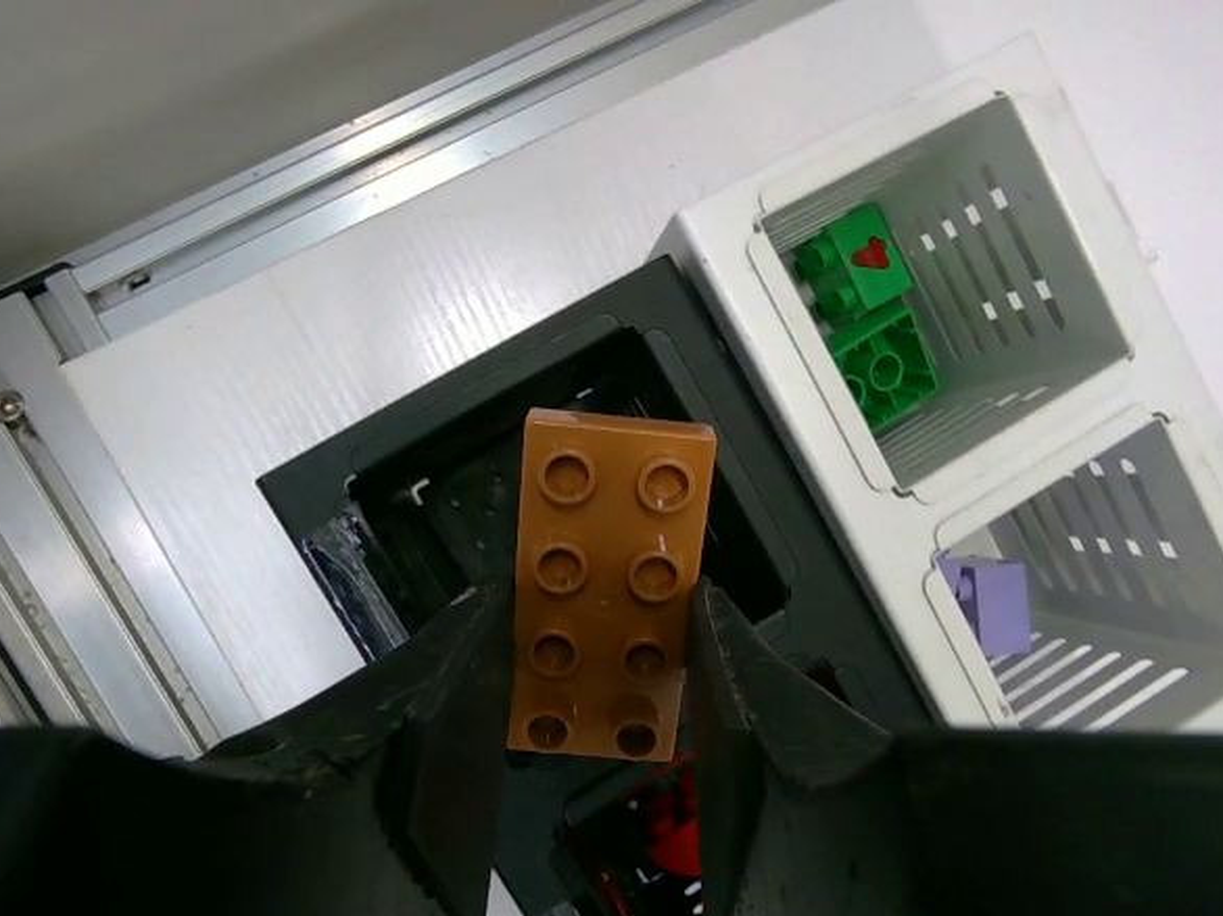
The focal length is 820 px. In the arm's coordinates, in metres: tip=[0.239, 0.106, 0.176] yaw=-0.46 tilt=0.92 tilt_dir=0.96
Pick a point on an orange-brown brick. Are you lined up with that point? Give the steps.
Orange-brown brick: pixel (606, 574)
Spot straight below the gripper: (601, 599)
Offset right in the picture ~ 0.000 m
Offset up in the picture ~ 0.004 m
Picture right, in the arm's axes = (cos(yaw), sin(yaw)) = (cos(-0.46), sin(-0.46)) = (0.896, -0.444)
Picture up, in the arm's axes = (-sin(yaw), cos(yaw)) = (0.444, 0.896)
Move = offset right * picture right + offset up * picture up = 0.000 * (0.896, -0.444) + 0.004 * (0.444, 0.896) = (0.002, 0.004) m
Goal = tip + move = (0.239, 0.106) + (0.002, 0.004) = (0.241, 0.110) m
Length of the move = sqrt(0.002**2 + 0.004**2) = 0.004 m
Lined up (within 0.02 m)? 0.004 < 0.02, so yes
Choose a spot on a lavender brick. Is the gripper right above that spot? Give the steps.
Lavender brick: pixel (986, 599)
Spot straight below the gripper: (601, 599)
Offset right in the picture ~ 0.150 m
Offset up in the picture ~ -0.012 m
Picture right, in the arm's axes = (cos(yaw), sin(yaw)) = (cos(-0.46), sin(-0.46)) = (0.896, -0.444)
Picture up, in the arm's axes = (-sin(yaw), cos(yaw)) = (0.444, 0.896)
Move = offset right * picture right + offset up * picture up = 0.150 * (0.896, -0.444) + (-0.012) * (0.444, 0.896) = (0.129, -0.077) m
Goal = tip + move = (0.239, 0.106) + (0.129, -0.077) = (0.368, 0.029) m
Length of the move = sqrt(0.129**2 + (-0.077)**2) = 0.150 m
Lined up (within 0.02 m)? 0.150 >= 0.02, so no
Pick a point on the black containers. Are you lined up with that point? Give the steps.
Black containers: pixel (451, 410)
Spot straight below the gripper: (601, 599)
Offset right in the picture ~ -0.028 m
Offset up in the picture ~ 0.039 m
Picture right, in the arm's axes = (cos(yaw), sin(yaw)) = (cos(-0.46), sin(-0.46)) = (0.896, -0.444)
Picture up, in the arm's axes = (-sin(yaw), cos(yaw)) = (0.444, 0.896)
Move = offset right * picture right + offset up * picture up = -0.028 * (0.896, -0.444) + 0.039 * (0.444, 0.896) = (-0.008, 0.047) m
Goal = tip + move = (0.239, 0.106) + (-0.008, 0.047) = (0.231, 0.153) m
Length of the move = sqrt((-0.008)**2 + 0.047**2) = 0.048 m
Lined up (within 0.02 m)? 0.048 >= 0.02, so no
